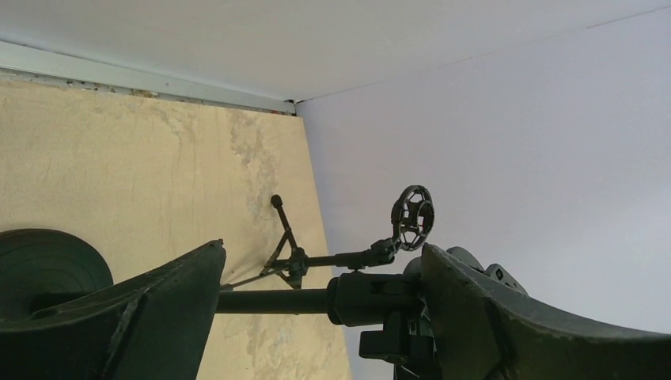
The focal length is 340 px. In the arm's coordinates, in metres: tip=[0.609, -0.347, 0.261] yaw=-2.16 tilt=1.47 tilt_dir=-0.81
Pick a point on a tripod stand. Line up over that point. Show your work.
Tripod stand: pixel (413, 214)
Spot straight below the gripper: (29, 291)
Gap right in the image ≈ 0.309 m
Gap up in the image ≈ 0.148 m
Image right, in the arm's axes = (cos(yaw), sin(yaw)) = (cos(-2.16), sin(-2.16)) = (-0.556, -0.831)
Image up, in the arm's axes = (-sin(yaw), cos(yaw)) = (0.831, -0.556)
Move = gap right * image right + gap up * image up = 0.309 * (-0.556, -0.831) + 0.148 * (0.831, -0.556) = (-0.049, -0.339) m
New position = tip + move = (0.609, -0.347) + (-0.049, -0.339) = (0.560, -0.686) m
Distance to move = sqrt((-0.049)^2 + (-0.339)^2) = 0.343 m
Lined up before moving (within 0.02 m)? 0.343 >= 0.02, so no
